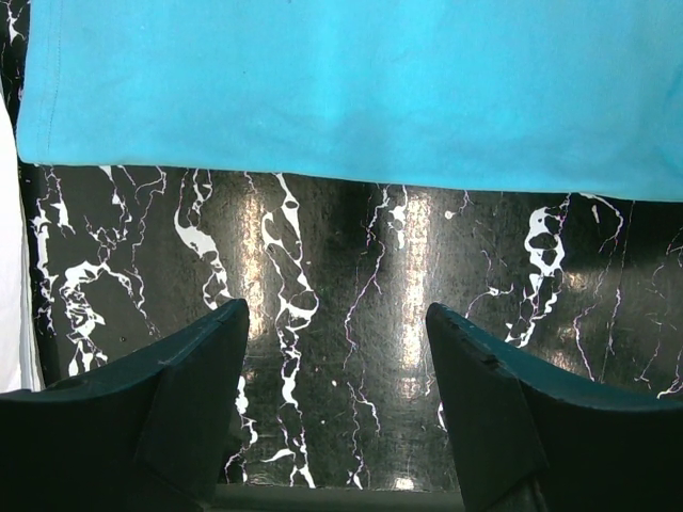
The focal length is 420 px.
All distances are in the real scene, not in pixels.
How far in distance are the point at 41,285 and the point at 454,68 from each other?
0.957 feet

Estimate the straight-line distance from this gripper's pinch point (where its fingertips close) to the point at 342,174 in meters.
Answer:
0.121

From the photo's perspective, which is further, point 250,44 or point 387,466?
point 387,466

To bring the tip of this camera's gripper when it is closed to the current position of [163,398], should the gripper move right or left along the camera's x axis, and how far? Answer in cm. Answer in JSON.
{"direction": "left", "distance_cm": 3.2}

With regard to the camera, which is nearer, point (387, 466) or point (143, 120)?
point (143, 120)

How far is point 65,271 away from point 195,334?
0.214 meters

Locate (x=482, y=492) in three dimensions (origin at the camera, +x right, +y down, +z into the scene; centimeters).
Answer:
(3.2, 5.4, 9.6)

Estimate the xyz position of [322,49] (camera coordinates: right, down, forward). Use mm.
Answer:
(-12, -121, 238)

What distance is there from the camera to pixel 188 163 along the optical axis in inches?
9.83

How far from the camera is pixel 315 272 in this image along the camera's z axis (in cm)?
26.4

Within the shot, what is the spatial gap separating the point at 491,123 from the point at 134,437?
0.785ft

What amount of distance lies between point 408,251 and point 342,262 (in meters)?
0.042

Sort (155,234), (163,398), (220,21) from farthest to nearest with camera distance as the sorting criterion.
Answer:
(155,234) > (220,21) > (163,398)

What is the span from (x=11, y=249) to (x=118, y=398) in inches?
10.24

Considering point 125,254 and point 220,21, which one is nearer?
point 220,21

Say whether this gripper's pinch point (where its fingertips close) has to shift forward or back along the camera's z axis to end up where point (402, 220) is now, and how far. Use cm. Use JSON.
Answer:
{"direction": "forward", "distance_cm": 10.8}

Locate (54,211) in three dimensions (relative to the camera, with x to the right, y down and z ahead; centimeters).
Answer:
(-18.2, -3.0, 25.9)

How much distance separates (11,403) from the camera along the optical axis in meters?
0.042

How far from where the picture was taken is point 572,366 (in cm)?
27.4

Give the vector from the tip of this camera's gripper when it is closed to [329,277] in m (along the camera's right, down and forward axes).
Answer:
(-0.007, -0.008, 0.116)

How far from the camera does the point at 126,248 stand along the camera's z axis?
0.863ft

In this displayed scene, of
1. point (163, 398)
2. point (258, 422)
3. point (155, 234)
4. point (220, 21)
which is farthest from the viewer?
point (258, 422)

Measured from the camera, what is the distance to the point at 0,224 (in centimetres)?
25.4

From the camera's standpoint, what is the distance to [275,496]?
29.5cm

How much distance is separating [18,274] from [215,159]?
145 millimetres

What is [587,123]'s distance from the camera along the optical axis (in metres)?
0.242

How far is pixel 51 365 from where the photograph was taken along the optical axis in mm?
279
